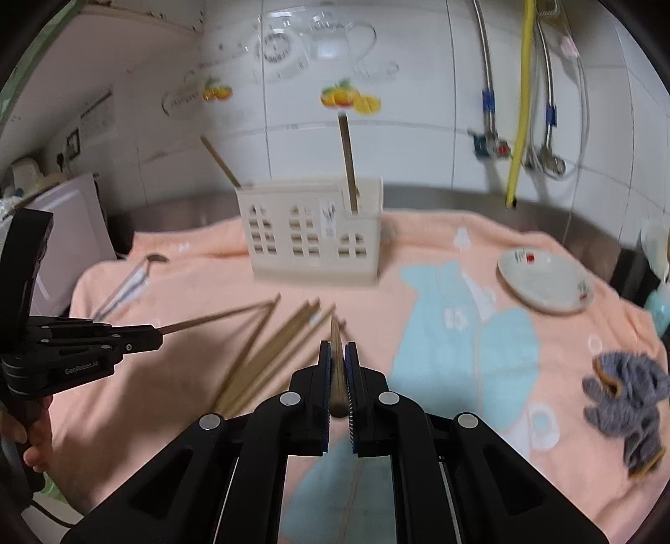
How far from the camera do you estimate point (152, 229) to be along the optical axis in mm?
477

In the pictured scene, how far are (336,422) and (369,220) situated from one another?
0.747ft

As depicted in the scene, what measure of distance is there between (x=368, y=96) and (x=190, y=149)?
0.35m

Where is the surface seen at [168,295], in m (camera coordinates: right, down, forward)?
(-0.269, 0.017, 0.356)

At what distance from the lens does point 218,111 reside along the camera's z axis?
362mm

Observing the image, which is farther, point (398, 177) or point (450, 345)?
point (398, 177)

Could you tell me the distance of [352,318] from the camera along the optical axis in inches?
12.08

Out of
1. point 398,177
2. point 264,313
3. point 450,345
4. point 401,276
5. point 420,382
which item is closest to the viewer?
point 420,382

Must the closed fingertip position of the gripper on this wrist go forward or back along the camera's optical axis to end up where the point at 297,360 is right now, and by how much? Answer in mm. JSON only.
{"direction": "forward", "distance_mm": 124}

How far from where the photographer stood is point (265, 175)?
1.416ft

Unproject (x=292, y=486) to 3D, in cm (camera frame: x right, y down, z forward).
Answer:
(-3.0, 14.8, 14.6)

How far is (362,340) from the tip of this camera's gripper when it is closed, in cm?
15.1

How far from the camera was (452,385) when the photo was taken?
0.702 ft

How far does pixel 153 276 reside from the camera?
1.314ft

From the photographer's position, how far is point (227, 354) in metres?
0.26

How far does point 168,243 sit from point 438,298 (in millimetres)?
541

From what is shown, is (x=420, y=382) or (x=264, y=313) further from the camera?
(x=264, y=313)

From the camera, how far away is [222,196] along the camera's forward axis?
431 millimetres

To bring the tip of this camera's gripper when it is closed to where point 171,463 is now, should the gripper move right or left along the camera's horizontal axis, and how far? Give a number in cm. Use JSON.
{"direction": "left", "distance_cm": 4.2}

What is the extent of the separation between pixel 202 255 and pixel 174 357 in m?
0.25

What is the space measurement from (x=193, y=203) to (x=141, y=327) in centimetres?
34.8

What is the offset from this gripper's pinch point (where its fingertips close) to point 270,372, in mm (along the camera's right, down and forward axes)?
(-64, 50, 110)

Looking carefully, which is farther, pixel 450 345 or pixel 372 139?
pixel 372 139

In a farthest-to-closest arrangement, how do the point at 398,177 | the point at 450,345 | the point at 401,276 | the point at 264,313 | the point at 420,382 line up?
the point at 398,177
the point at 401,276
the point at 264,313
the point at 450,345
the point at 420,382

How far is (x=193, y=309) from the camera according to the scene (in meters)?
0.32

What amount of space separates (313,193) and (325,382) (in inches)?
9.76

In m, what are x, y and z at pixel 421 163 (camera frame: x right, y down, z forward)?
(0.152, -0.210, 0.395)
